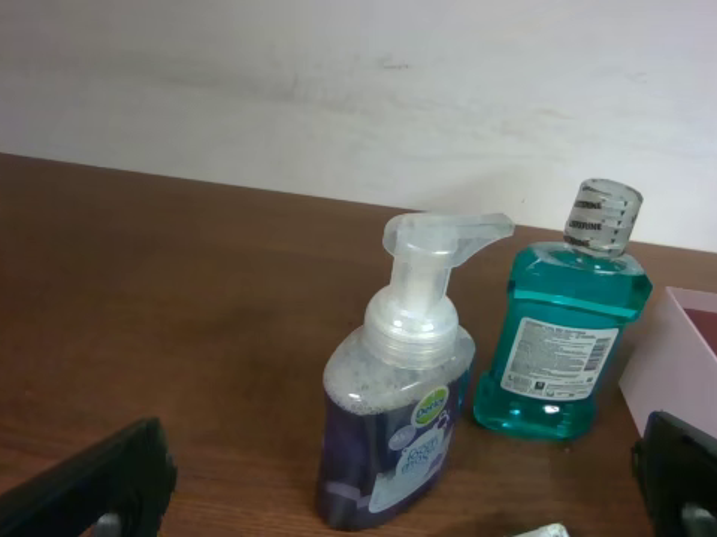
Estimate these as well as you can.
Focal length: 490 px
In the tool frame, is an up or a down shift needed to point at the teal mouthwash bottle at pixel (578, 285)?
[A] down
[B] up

A

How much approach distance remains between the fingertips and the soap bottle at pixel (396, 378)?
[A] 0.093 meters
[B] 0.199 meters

A

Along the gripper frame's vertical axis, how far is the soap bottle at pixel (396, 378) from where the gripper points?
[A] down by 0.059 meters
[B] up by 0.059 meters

A

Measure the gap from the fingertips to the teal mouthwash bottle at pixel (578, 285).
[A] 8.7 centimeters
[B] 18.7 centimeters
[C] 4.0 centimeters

B

